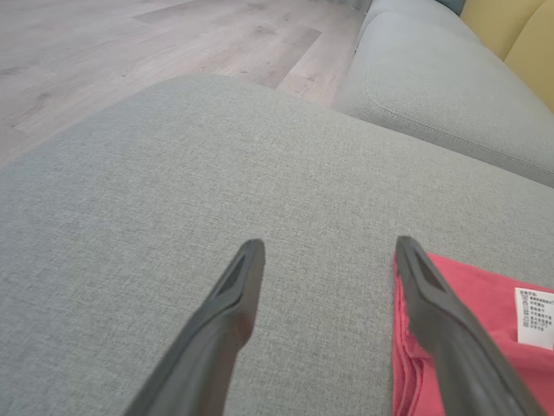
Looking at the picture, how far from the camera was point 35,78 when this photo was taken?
1.058 metres

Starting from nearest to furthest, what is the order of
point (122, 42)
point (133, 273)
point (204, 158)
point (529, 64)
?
1. point (133, 273)
2. point (204, 158)
3. point (529, 64)
4. point (122, 42)

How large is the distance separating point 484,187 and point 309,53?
1.659 metres

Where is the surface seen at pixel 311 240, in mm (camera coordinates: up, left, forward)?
(-23, -25, 234)

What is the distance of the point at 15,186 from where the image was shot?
247 millimetres

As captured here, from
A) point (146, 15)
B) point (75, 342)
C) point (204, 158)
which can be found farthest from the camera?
point (146, 15)

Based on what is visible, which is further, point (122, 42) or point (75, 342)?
point (122, 42)

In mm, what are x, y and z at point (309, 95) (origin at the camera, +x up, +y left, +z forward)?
(460, -133, 1378)

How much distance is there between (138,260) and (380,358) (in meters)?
0.151

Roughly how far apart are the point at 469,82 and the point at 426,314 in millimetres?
812

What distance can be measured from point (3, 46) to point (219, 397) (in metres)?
1.489

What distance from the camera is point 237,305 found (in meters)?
0.080

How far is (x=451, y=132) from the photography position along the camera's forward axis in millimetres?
560

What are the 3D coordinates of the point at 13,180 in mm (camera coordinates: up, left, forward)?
(19, 180, 252)

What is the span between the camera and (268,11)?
2265mm

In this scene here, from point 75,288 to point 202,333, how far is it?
14.9 centimetres

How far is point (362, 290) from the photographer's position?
0.209 m

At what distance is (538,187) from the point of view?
0.382m

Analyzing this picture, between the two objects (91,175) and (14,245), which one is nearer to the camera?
(14,245)

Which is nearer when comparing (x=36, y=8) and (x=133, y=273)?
(x=133, y=273)

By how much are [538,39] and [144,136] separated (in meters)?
1.438

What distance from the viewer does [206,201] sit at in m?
0.249

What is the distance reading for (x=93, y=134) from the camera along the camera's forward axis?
306mm
